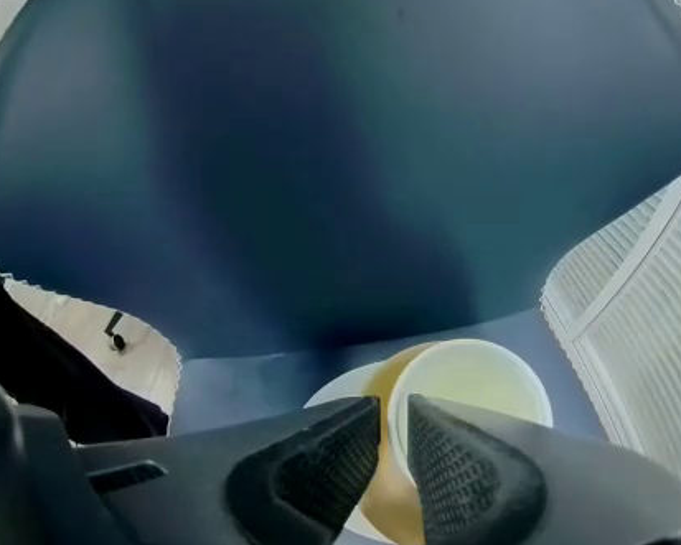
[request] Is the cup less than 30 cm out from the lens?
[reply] yes
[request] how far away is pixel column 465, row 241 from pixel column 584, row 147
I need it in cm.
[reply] 9.7 cm or so.
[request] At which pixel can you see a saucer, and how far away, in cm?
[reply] column 337, row 387, 17.8 cm
